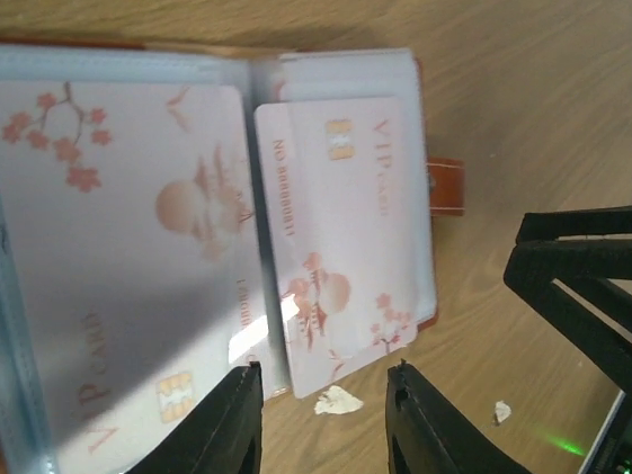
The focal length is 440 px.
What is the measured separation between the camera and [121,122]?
95 mm

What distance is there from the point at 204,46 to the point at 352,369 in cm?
10.5

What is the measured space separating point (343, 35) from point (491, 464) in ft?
0.431

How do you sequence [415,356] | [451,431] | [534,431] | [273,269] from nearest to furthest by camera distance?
1. [451,431]
2. [273,269]
3. [415,356]
4. [534,431]

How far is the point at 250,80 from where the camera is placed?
0.379 feet

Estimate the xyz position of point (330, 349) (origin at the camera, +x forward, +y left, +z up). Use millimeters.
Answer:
(136, -5, -35)

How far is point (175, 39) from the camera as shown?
0.111 m

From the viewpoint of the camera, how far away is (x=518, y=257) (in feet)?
0.481

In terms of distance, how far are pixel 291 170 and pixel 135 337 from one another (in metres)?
0.057

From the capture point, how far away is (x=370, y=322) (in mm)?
146

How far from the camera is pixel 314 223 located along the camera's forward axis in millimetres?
128

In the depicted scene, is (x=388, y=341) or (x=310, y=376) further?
(x=388, y=341)

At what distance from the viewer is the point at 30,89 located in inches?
3.32

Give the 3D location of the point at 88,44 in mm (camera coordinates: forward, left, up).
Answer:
(99, 52, 44)

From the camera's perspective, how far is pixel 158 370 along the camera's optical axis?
104 millimetres

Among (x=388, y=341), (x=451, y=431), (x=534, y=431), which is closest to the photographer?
(x=451, y=431)

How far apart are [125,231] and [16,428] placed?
0.146 ft

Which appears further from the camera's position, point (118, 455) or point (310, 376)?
point (310, 376)

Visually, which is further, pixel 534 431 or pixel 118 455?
pixel 534 431

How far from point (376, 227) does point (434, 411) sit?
0.079 meters

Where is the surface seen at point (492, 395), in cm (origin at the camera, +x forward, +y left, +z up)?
(22.3, -9.0, -8.1)

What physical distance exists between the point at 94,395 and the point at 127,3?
90 mm

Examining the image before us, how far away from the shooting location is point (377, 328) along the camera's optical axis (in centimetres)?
14.8
